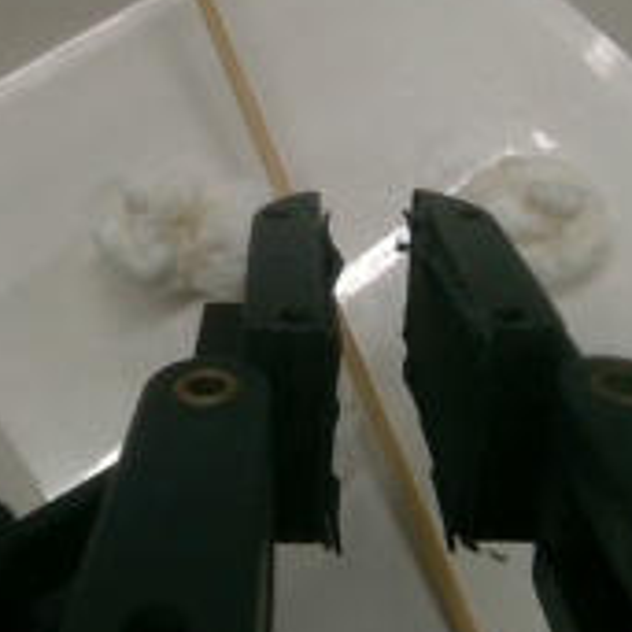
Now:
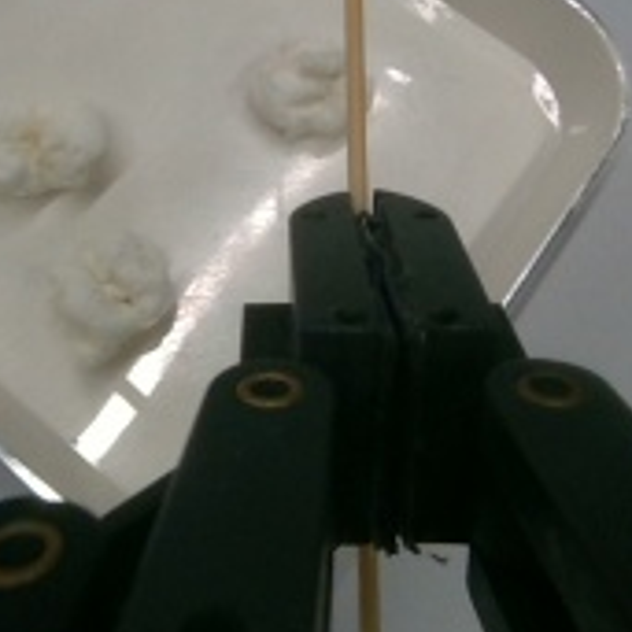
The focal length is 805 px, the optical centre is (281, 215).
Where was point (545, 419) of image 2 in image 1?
on the gripper
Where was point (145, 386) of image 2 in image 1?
hidden
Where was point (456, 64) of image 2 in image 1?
out of view
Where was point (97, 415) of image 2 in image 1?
hidden
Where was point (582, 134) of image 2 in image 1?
out of view
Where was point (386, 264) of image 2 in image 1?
on the gripper
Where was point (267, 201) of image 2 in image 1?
hidden
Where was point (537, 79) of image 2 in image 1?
out of view
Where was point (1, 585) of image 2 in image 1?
on the gripper
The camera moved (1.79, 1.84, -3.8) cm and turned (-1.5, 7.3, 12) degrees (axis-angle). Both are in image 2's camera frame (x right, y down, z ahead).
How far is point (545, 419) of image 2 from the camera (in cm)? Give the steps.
In image 1: it moves with the camera, so can't triangulate
Depth by eye: about 6.8 cm
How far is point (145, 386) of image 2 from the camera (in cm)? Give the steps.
In image 1: hidden, so can't triangulate
Depth by eye: about 15.5 cm
